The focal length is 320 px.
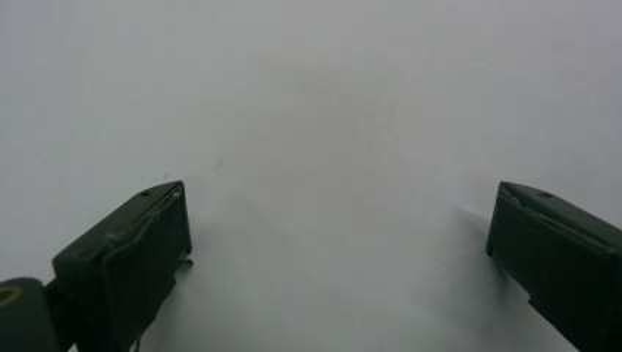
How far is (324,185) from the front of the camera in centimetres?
10.9

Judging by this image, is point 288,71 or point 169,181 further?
point 288,71

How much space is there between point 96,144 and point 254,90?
61 mm

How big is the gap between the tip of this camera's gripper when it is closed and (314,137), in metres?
0.02

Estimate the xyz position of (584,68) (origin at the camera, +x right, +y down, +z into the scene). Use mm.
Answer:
(119, -47, 137)

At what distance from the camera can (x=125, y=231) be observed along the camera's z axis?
60 millimetres

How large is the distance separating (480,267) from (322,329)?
0.05 metres

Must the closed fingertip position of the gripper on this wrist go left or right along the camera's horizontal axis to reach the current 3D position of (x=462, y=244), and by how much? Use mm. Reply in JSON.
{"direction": "right", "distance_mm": 40}

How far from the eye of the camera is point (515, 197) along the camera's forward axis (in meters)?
0.08

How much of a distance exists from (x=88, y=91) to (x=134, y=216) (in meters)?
0.09

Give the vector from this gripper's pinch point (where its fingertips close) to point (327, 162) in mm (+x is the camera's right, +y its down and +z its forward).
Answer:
(-3, -11, 1)

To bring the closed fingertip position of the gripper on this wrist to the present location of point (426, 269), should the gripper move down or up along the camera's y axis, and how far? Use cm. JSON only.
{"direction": "down", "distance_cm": 2.2}

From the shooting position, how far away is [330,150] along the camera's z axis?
0.12m

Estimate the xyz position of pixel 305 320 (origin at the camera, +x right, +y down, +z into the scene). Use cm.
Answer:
(-0.1, 4.1, 9.0)

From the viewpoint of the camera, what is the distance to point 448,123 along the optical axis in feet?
0.40

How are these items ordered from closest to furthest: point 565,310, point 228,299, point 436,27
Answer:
point 565,310, point 228,299, point 436,27

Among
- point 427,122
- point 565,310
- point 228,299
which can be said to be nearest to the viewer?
point 565,310

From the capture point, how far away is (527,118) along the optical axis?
0.408ft

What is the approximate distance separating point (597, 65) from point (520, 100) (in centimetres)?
4.6

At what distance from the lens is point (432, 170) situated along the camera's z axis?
0.11m

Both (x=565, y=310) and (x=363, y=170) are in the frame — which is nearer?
(x=565, y=310)

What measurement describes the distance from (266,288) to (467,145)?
0.284 ft

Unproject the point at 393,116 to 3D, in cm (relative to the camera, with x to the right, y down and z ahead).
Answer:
(3.2, -2.3, 12.2)

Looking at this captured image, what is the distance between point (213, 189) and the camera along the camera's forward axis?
4.24 inches

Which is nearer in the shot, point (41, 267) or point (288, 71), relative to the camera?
point (41, 267)

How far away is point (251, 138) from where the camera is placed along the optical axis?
0.12m

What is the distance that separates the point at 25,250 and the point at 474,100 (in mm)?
166
